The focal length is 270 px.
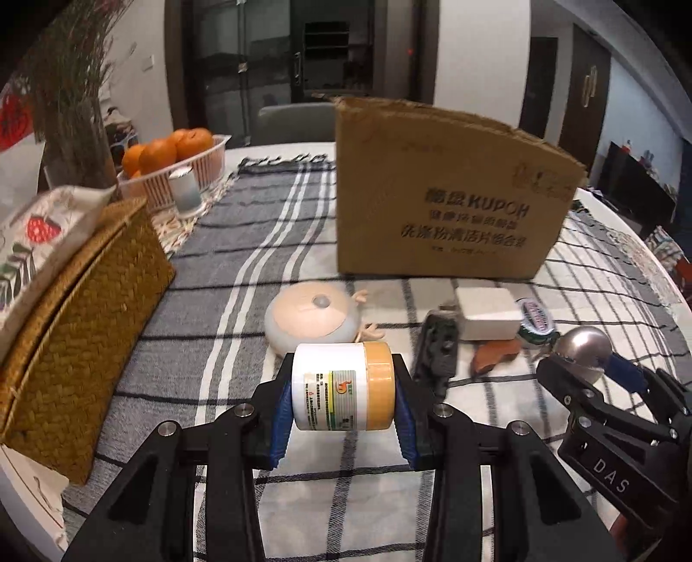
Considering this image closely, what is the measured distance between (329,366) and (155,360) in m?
0.17

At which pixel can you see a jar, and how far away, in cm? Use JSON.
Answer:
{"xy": [342, 385], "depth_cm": 9.4}

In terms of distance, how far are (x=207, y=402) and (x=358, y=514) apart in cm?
12.6

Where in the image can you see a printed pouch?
[39,242]

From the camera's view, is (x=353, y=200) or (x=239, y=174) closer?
(x=353, y=200)

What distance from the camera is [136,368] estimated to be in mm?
171

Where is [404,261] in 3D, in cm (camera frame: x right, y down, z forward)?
(5.5, -3.0, 23.6)

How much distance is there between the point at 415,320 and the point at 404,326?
0.01m

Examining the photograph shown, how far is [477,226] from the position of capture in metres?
0.20

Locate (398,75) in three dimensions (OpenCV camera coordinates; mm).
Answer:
(344, -1339, 1199)

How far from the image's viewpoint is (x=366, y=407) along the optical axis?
93 mm

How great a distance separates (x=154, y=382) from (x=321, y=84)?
3725mm

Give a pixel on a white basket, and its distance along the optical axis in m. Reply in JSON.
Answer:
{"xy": [208, 167], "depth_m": 0.396}

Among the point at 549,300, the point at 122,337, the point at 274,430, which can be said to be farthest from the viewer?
the point at 549,300

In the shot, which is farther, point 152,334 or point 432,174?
point 152,334

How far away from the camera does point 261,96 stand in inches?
48.32

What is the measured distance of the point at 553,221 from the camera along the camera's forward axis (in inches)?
7.46

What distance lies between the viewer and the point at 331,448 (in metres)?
0.14

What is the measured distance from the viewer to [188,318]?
8.35 inches

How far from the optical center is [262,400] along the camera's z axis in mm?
85
